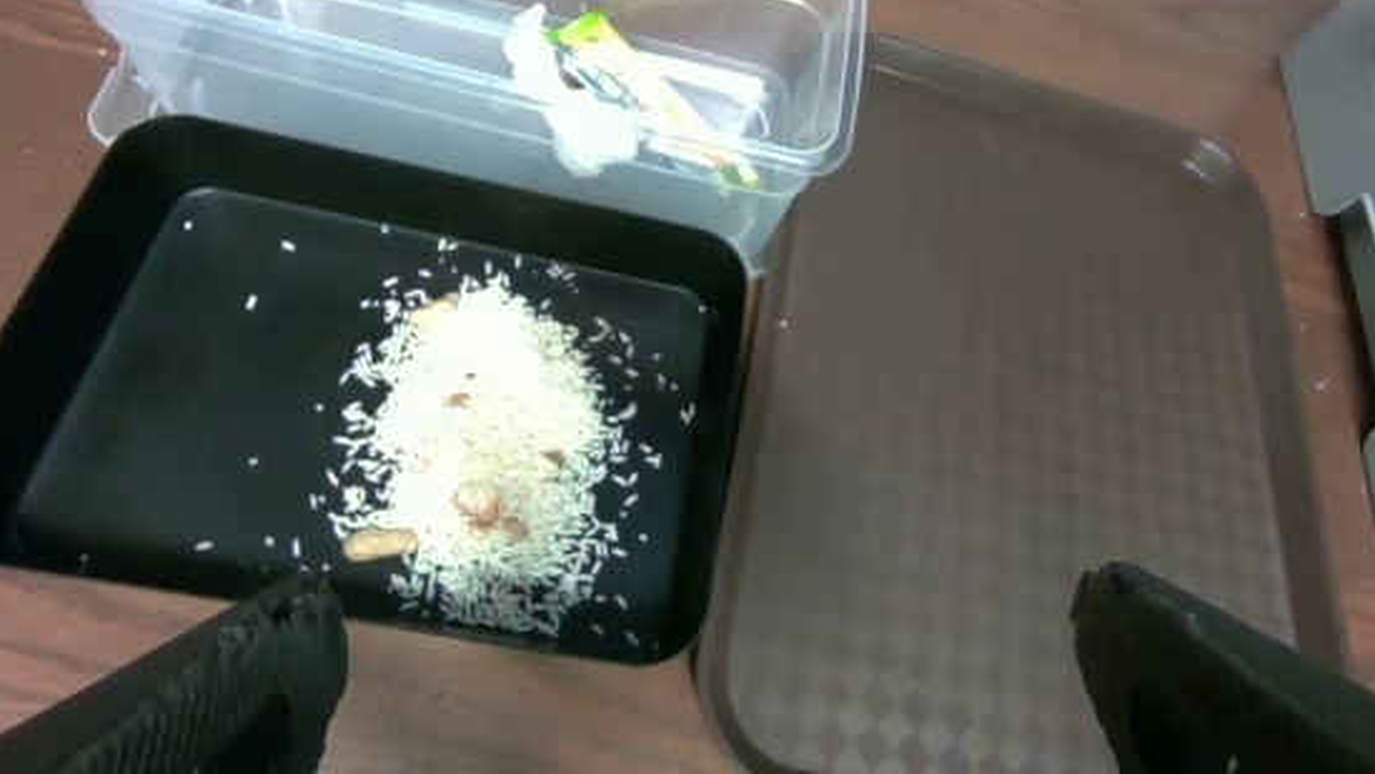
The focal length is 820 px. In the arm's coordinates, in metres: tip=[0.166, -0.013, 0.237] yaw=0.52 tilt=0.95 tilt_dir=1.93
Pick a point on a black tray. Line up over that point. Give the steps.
Black tray: pixel (144, 384)
Where the gripper would land: (556, 702)
Offset right in the image ≈ -0.178 m
Offset up in the image ≈ 0.114 m
Image right, in the arm's axes = (cos(yaw), sin(yaw)) = (cos(0.52), sin(0.52)) = (0.868, 0.497)
Image up, in the arm's axes = (-sin(yaw), cos(yaw)) = (-0.497, 0.868)
Move = offset right · image right + offset up · image up = -0.178 · (0.868, 0.497) + 0.114 · (-0.497, 0.868) = (-0.211, 0.010) m
Goal = tip + move = (0.166, -0.013) + (-0.211, 0.010) = (-0.045, -0.003) m
Length of the move = √((-0.211)² + 0.010²) = 0.211 m
Lined up to begin with (within 0.02 m)? 0.211 ≥ 0.02, so no
